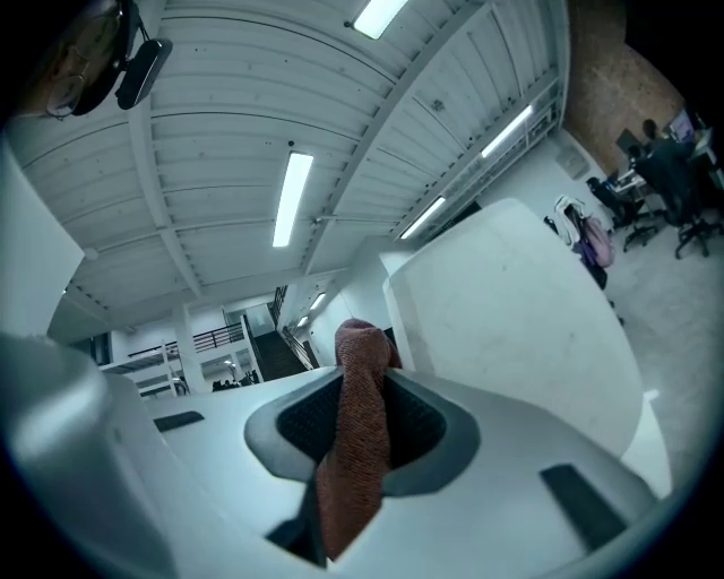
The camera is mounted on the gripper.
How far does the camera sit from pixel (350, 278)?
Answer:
4.31 meters
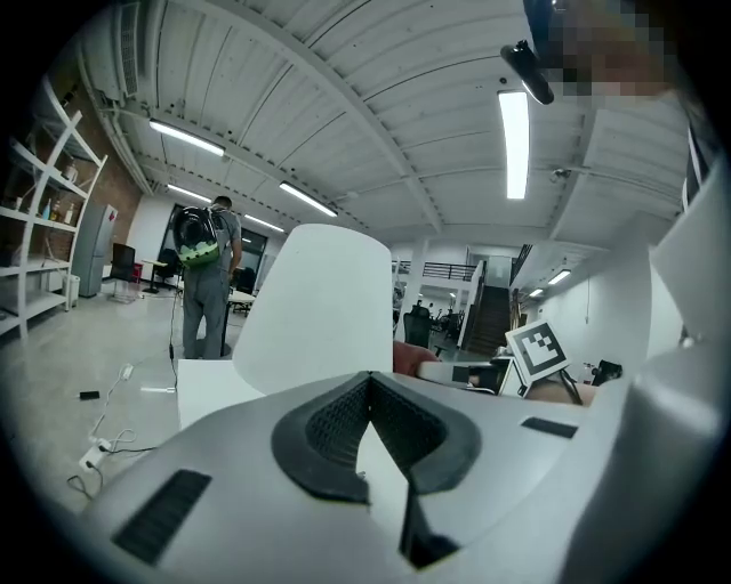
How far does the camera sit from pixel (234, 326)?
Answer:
2.70 meters
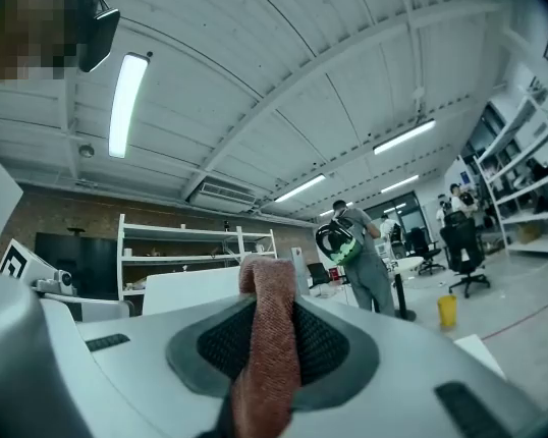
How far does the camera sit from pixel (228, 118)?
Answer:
1.76 meters
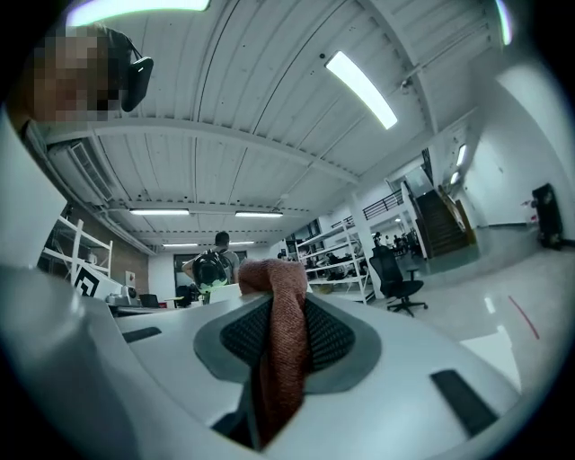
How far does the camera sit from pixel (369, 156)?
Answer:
2.42 meters
